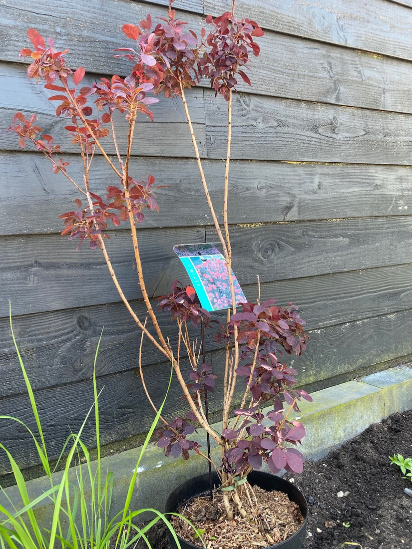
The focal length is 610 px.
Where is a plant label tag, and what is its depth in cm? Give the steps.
Position in the image: (209, 275)
Opposite edges: (187, 244), (230, 306)
Size in pixels = √((230 − 187)² + (306 − 244)²) = 75 px
Real size ≈ 14.8 cm
Depth = focal length × real size ÷ size in pixels = 610 × 14.8 ÷ 75 = 120.4 cm
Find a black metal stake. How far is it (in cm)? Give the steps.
Position in the image: (207, 409)
Opposite edges: (202, 318), (210, 498)
Size in pixels = √((210 − 202)² + (498 − 318)²) = 180 px
Real size ≈ 35.9 cm
Depth = focal length × real size ÷ size in pixels = 610 × 35.9 ÷ 180 = 121.7 cm
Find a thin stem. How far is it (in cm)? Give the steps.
Position in the image: (203, 174)
Opposite edges: (180, 82), (225, 258)
Size in pixels = √((225 − 180)² + (258 − 82)²) = 182 px
Real size ≈ 35.7 cm
Depth = focal length × real size ÷ size in pixels = 610 × 35.7 ÷ 182 = 119.7 cm
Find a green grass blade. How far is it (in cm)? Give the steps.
Position in the image: (32, 397)
Opposite edges: (9, 303), (50, 476)
Size in pixels = √((50 − 9)² + (476 − 303)²) = 178 px
Real size ≈ 30.0 cm
Depth = focal length × real size ÷ size in pixels = 610 × 30.0 ÷ 178 = 102.8 cm
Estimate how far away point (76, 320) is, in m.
1.348
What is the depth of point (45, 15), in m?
1.260
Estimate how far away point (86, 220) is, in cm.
108.6
